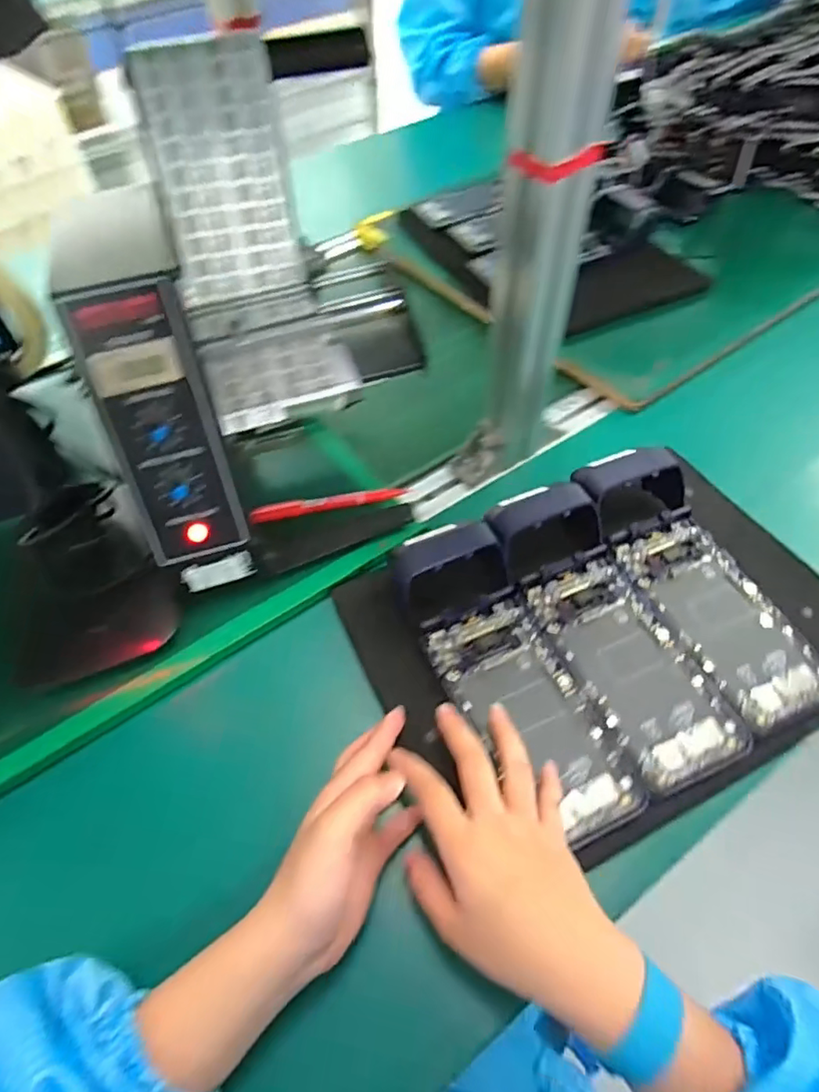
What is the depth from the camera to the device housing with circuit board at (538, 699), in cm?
39.8
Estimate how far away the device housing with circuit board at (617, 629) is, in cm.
40.7
